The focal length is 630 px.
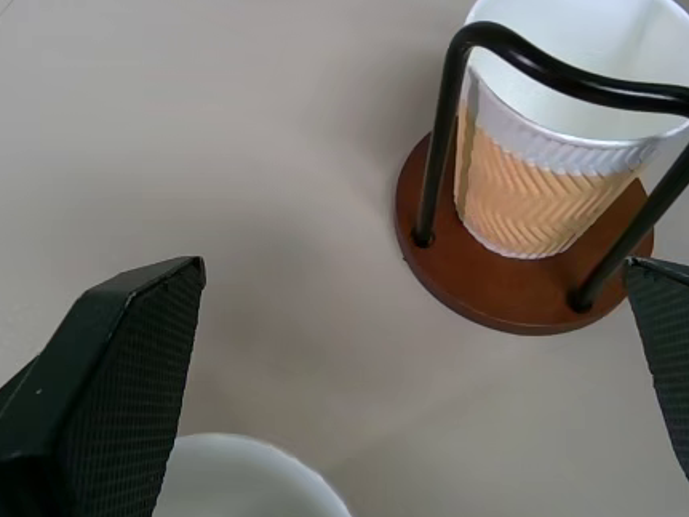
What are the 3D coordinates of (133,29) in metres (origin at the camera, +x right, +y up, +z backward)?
(-0.109, 0.118, -0.320)

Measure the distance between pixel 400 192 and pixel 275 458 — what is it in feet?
0.506

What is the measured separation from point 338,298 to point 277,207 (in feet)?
0.164

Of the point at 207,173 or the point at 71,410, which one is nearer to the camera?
the point at 71,410

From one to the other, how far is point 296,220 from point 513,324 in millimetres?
99

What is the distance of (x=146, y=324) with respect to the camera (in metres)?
0.080

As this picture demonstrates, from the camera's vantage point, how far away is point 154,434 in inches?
3.29

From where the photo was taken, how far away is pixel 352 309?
0.835ft

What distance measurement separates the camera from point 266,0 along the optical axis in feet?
1.070

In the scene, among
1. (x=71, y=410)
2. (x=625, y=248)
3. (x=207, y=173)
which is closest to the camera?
(x=71, y=410)

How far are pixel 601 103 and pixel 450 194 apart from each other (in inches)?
4.80

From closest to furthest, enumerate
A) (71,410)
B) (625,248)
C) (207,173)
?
(71,410)
(625,248)
(207,173)

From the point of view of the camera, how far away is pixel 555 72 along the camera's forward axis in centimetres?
14.5

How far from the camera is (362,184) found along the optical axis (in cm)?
27.9

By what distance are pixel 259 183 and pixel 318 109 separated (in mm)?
48

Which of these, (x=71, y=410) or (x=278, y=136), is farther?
(x=278, y=136)

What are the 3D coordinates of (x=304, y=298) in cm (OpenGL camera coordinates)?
(-1.6, -1.6, -25.6)

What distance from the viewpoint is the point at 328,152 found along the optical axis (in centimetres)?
28.6

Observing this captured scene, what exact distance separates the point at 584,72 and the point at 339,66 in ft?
0.593

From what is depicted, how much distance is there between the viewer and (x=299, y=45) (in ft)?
1.028

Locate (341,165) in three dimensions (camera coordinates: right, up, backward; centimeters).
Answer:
(-0.1, 4.2, -28.4)

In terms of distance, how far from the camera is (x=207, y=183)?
0.916ft
